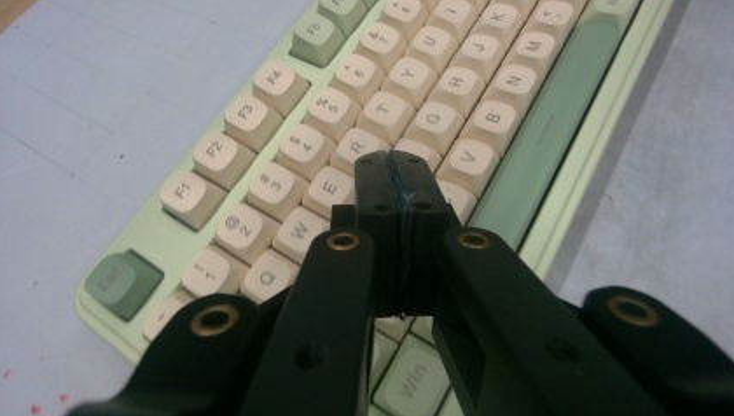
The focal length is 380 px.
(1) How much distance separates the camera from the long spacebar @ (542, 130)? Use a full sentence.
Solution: From the viewpoint of this photo, the long spacebar @ (542, 130) is 5.2 in away.
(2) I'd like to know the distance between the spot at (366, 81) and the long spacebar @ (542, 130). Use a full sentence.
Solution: A straight line from the spot at (366, 81) to the long spacebar @ (542, 130) would be 2.7 in long.
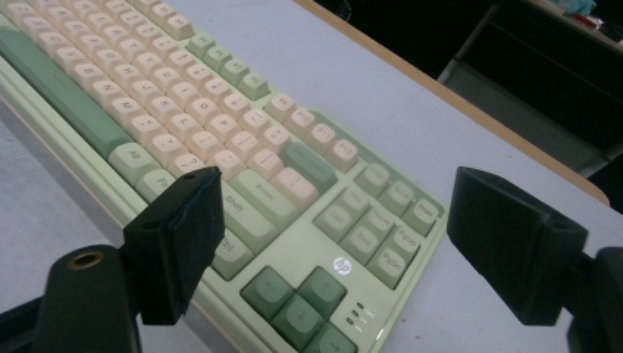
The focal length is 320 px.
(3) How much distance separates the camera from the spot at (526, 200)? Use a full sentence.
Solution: From the viewpoint of this photo, the spot at (526, 200) is 2.9 in away.
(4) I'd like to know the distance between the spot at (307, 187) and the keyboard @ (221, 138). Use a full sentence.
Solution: A straight line from the spot at (307, 187) to the keyboard @ (221, 138) would be 2.5 in long.
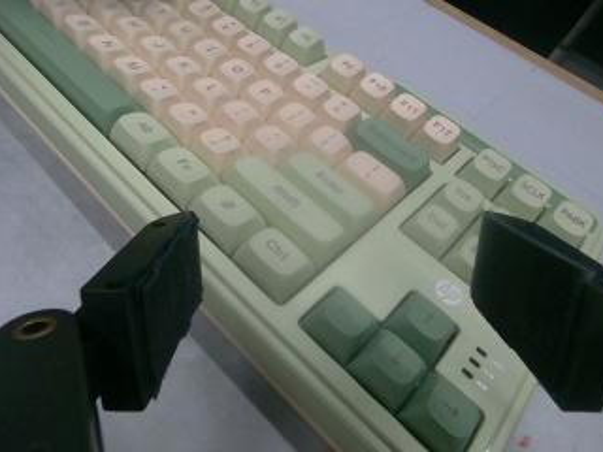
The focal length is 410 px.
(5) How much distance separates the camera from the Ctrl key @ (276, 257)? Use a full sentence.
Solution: From the viewpoint of this photo, the Ctrl key @ (276, 257) is 5.1 in away.
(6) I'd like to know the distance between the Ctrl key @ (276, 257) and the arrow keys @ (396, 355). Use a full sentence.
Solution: A straight line from the Ctrl key @ (276, 257) to the arrow keys @ (396, 355) would be 1.8 in long.
